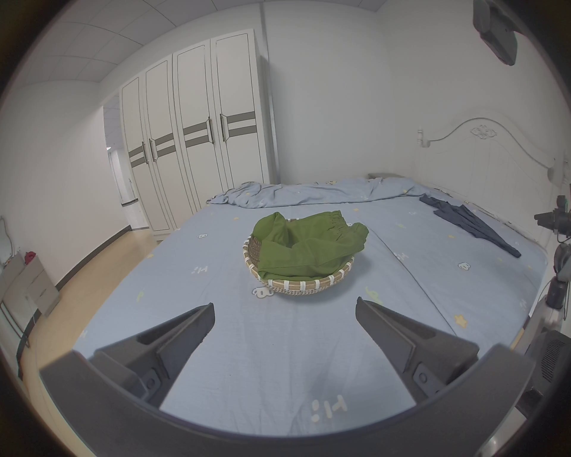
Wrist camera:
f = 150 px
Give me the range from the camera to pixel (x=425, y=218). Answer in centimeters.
58.6
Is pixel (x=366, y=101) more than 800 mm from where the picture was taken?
Yep.
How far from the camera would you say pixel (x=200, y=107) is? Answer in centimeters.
102.6
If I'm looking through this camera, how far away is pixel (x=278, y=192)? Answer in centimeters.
97.5
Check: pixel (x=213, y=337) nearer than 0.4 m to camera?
Yep.
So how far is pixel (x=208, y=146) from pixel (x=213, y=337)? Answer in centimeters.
145.5
